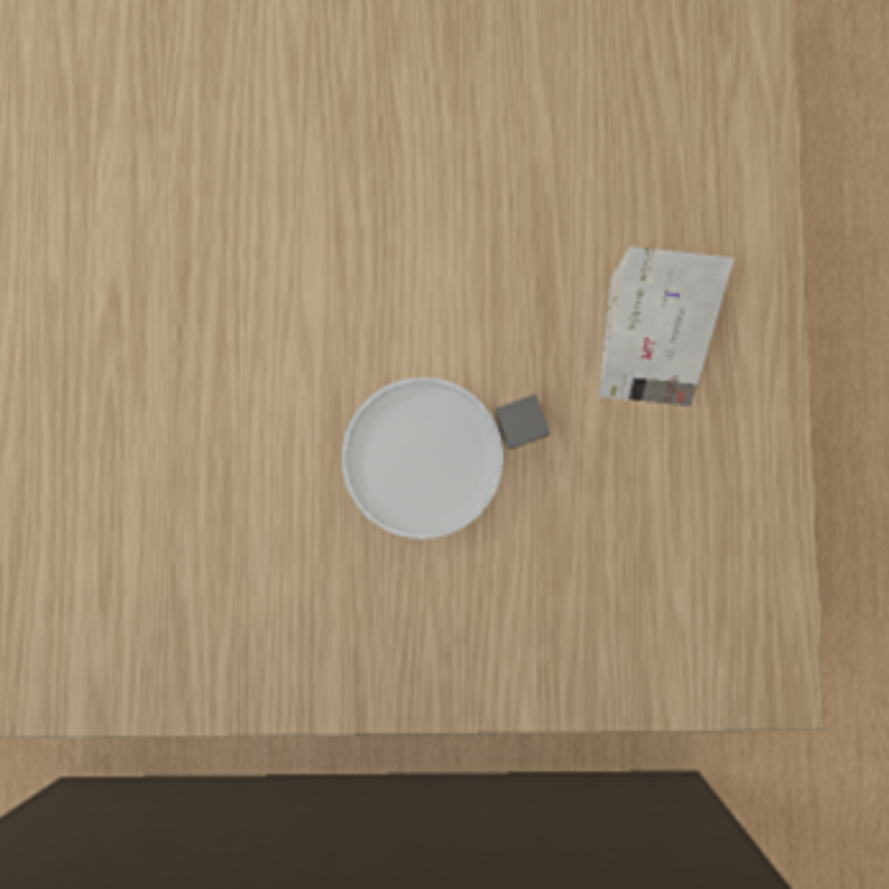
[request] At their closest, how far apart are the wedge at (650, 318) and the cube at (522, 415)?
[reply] ~7 centimeters.
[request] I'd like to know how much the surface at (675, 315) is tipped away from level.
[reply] ~44°.
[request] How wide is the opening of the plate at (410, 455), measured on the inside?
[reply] ~16 centimeters.
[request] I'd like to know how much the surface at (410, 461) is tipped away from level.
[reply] ~0°.
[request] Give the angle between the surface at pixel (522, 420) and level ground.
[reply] ~0°.
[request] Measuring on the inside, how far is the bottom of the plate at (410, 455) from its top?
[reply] ~1 centimeter.
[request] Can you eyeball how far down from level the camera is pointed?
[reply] ~86°.
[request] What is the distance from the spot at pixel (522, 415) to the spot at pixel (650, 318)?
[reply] ~16 centimeters.
